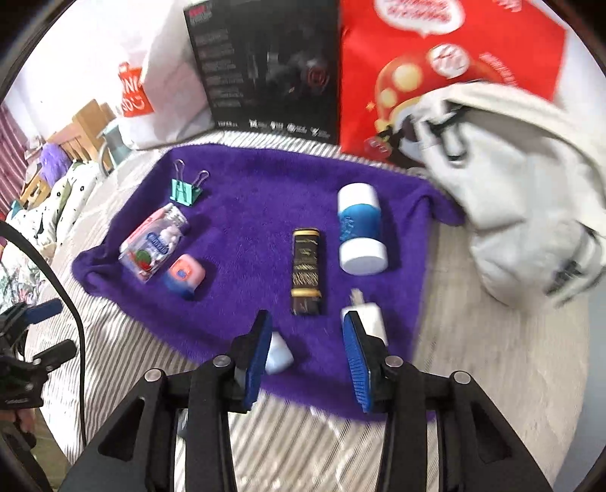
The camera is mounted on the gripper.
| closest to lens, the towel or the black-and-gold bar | the black-and-gold bar |
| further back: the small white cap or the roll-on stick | the roll-on stick |
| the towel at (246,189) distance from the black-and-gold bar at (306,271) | 127 millimeters |
